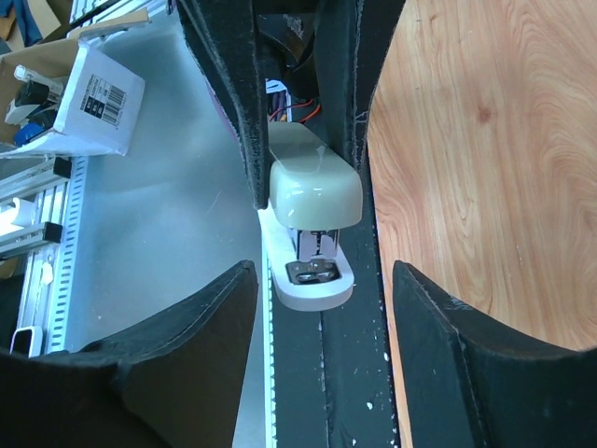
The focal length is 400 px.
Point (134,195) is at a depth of 58.7 centimetres.
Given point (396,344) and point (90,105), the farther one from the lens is point (90,105).
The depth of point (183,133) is 56.7 centimetres.
